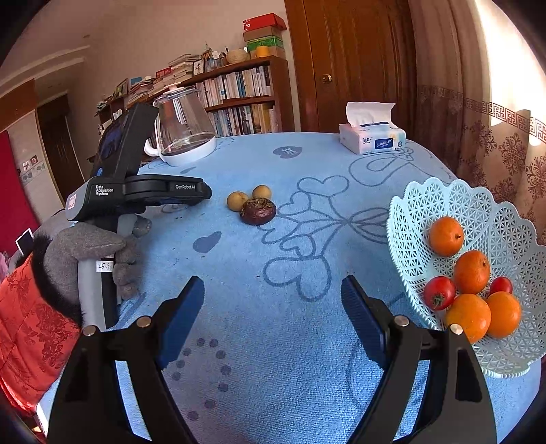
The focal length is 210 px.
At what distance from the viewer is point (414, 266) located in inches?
5.96

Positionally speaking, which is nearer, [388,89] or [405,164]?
[405,164]

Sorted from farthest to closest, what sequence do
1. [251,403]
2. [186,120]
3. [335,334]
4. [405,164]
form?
[186,120]
[405,164]
[335,334]
[251,403]

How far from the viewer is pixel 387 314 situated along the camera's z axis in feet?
0.244

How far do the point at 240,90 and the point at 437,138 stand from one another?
120.4 cm

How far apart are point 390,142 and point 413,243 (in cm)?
29.4

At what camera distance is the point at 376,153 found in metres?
0.374

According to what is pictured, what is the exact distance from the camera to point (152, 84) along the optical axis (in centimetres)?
130.8

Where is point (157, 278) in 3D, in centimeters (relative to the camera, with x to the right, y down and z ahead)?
(-12.1, 5.8, 19.4)

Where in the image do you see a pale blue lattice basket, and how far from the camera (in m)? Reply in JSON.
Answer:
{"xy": [427, 202], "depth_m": 0.179}

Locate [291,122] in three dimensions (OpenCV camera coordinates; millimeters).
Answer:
(143, -690, 1315)

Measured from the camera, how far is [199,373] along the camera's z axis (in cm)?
11.6

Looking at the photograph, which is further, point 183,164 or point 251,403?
point 183,164

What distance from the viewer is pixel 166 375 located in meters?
0.112

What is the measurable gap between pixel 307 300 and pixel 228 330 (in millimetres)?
67

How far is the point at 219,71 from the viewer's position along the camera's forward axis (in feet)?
3.589

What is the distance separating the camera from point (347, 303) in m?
0.101

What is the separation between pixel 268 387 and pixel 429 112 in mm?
1164
